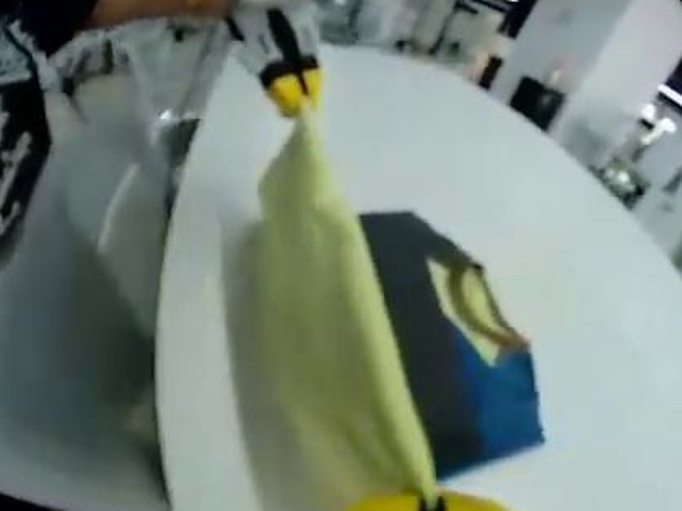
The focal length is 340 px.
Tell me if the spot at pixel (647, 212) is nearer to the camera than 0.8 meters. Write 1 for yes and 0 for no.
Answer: 0
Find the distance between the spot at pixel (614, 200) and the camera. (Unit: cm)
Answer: Approximately 85.0 centimeters.
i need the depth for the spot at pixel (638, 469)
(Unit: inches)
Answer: Approximately 8.5 inches.
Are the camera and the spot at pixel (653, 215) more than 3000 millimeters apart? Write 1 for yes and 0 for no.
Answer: 0
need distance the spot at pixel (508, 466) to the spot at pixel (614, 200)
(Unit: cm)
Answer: Approximately 103.9 centimeters.
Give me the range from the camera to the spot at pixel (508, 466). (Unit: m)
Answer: Approximately 0.224 meters.
